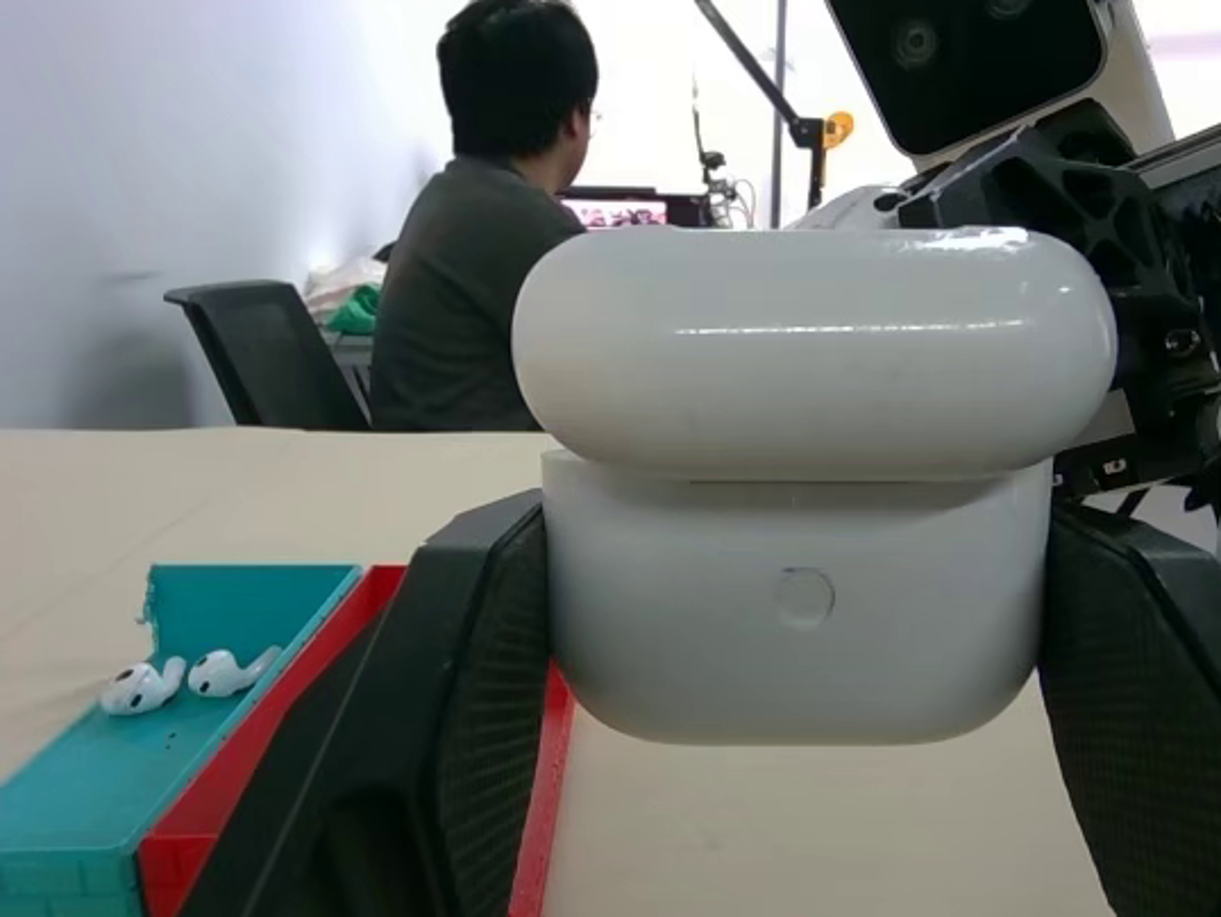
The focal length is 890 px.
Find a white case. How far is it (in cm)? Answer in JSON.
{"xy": [802, 595], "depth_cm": 8.4}
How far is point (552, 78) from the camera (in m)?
1.041
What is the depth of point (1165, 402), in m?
0.138
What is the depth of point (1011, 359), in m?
0.074
